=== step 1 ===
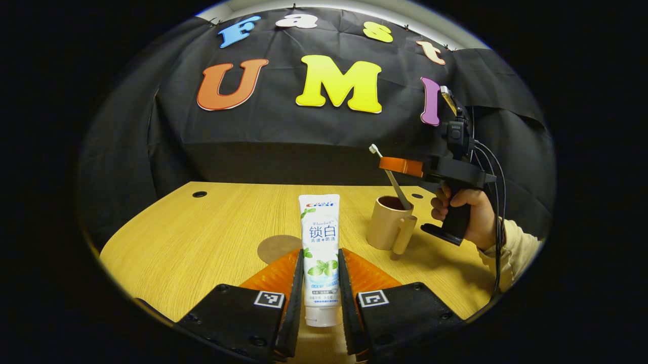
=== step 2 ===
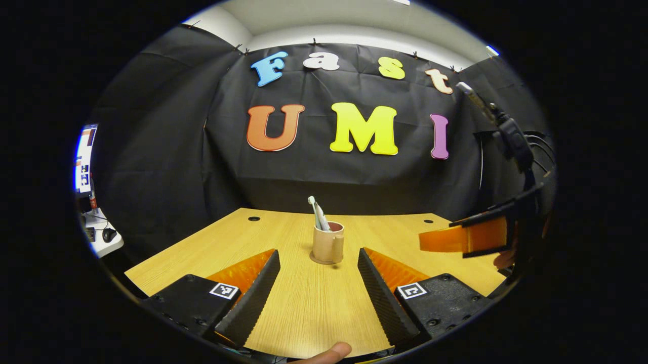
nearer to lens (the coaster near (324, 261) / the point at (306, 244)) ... the coaster near (324, 261)
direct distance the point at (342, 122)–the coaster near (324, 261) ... 66.2 centimeters
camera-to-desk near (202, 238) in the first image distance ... 22.3 centimeters
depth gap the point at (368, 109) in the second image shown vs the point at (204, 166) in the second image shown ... 9.7 centimeters
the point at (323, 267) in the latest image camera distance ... 32.3 centimeters
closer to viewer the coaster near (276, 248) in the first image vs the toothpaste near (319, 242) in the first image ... the toothpaste
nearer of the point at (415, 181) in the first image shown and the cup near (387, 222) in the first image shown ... the cup near (387, 222) in the first image shown
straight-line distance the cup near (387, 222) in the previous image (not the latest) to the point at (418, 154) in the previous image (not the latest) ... 56.5 centimeters
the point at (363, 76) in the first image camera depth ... 50.0 centimeters
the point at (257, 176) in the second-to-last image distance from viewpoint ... 54.7 centimeters
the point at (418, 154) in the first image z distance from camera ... 63.0 centimeters
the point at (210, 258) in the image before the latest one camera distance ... 18.4 centimeters
